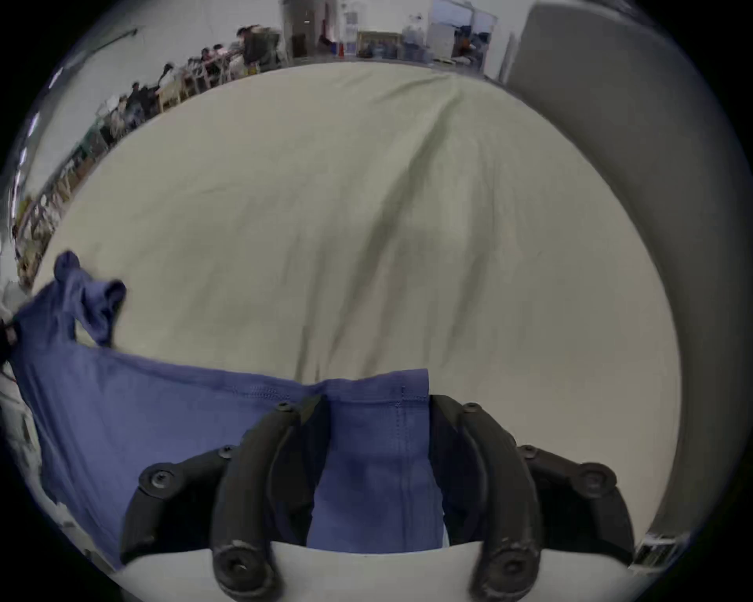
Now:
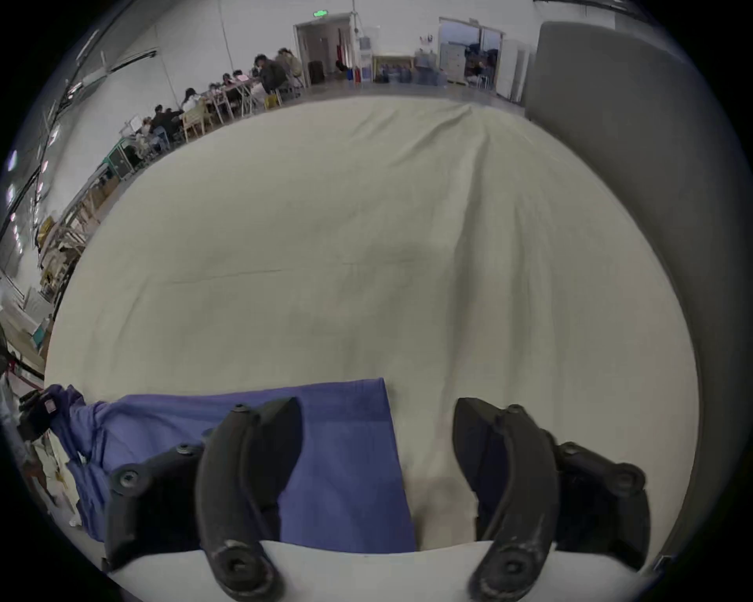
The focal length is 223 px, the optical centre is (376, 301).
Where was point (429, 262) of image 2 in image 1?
[383, 158]
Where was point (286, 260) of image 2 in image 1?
[241, 164]
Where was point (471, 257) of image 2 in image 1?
[429, 159]
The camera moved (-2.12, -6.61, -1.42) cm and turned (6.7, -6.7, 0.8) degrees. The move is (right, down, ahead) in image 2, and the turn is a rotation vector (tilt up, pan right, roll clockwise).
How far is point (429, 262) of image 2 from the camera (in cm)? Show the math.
In image 1: (383, 158)
Lens distortion: too large to triangulate
Depth by eye ≈ 18.6 cm
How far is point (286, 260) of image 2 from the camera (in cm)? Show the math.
In image 1: (241, 164)
Lens distortion: too large to triangulate
Depth by eye ≈ 19.6 cm
